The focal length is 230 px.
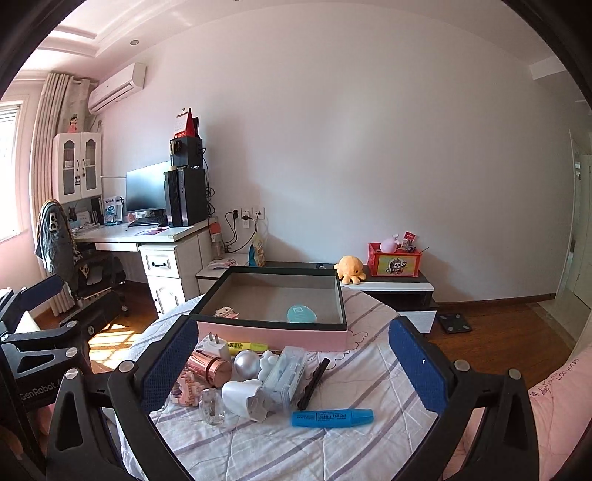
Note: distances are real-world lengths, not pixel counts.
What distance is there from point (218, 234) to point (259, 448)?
1.485 meters

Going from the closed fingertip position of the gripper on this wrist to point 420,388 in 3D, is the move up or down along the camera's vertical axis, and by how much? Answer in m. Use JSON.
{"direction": "down", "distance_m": 0.017}

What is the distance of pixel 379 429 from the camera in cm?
20.6

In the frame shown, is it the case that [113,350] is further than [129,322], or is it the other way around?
[129,322]

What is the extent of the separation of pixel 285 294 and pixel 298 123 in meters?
1.266

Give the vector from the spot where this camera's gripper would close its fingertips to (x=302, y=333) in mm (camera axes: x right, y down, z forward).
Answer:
(16, 94, 229)

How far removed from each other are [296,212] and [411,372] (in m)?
1.501

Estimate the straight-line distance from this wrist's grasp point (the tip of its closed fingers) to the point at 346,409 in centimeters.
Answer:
20.7

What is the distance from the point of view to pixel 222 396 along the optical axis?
243mm

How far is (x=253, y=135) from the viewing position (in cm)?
142.4

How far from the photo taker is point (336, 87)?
4.080ft

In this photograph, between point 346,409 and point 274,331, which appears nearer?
point 346,409

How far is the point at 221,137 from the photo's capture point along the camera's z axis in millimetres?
1453

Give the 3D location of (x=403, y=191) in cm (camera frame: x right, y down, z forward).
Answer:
(76.5, -42.5, 139.2)

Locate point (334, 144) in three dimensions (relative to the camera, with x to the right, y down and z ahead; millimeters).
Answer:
(283, -724, 1371)

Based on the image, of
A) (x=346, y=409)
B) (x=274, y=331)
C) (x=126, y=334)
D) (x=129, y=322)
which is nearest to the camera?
(x=346, y=409)

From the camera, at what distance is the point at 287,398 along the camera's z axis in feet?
0.770

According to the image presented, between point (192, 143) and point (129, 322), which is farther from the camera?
point (129, 322)

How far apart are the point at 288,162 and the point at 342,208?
47.8 centimetres

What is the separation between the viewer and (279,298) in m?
0.540

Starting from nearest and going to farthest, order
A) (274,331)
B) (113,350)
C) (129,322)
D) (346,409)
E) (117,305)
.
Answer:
(117,305)
(346,409)
(274,331)
(113,350)
(129,322)

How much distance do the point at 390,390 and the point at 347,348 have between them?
0.117m

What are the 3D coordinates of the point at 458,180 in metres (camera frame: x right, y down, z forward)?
(1.228, -0.542, 1.287)

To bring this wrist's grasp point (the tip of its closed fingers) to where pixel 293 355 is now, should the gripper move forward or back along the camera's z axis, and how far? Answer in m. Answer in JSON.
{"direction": "forward", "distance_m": 0.160}

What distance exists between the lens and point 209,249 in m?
1.526

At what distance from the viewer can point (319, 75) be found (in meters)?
1.229

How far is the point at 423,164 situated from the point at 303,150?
844mm
